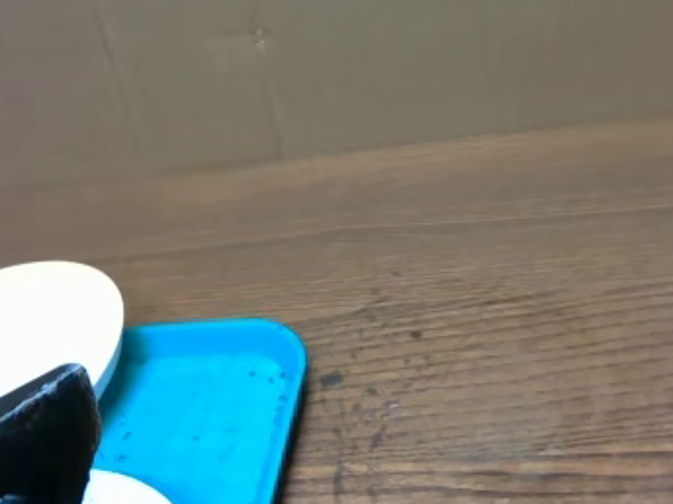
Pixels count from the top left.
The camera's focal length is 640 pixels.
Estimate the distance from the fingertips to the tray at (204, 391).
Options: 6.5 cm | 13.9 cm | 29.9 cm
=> 29.9 cm
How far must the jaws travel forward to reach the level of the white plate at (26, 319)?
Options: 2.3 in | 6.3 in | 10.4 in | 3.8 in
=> 10.4 in
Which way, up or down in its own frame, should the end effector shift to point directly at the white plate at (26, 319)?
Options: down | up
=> down
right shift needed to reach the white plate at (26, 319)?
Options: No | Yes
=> No
